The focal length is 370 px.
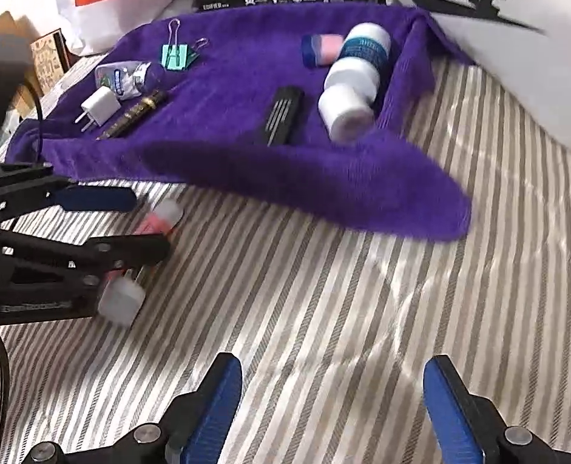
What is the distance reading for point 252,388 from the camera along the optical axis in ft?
0.531

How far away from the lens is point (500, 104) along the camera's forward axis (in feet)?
0.767

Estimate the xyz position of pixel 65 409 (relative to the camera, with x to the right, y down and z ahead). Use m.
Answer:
(-0.134, 0.099, 0.174)

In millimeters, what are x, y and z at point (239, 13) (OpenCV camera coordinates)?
(-53, -226, 338)

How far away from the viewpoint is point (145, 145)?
0.741 feet

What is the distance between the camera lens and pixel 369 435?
138 mm

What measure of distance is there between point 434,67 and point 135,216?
26.0 cm

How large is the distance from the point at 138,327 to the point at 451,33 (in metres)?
0.303

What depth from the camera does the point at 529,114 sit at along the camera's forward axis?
0.732 feet

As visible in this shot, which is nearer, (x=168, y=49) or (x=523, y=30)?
(x=523, y=30)

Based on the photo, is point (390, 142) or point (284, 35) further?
point (284, 35)

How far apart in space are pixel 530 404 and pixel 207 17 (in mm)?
431

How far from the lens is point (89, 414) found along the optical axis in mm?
169

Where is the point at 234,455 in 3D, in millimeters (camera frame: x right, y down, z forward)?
(-26, 98, 144)

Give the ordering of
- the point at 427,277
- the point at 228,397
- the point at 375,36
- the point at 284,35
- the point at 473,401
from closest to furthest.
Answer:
the point at 473,401 < the point at 228,397 < the point at 427,277 < the point at 375,36 < the point at 284,35

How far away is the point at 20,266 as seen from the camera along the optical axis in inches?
5.43

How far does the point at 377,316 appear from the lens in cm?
16.8

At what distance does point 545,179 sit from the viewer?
0.190 m

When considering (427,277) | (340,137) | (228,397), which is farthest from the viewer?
(340,137)

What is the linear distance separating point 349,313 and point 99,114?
29.8 cm

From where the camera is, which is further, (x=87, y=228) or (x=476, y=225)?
(x=87, y=228)

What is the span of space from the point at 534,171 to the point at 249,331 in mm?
195

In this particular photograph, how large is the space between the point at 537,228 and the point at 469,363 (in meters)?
0.089
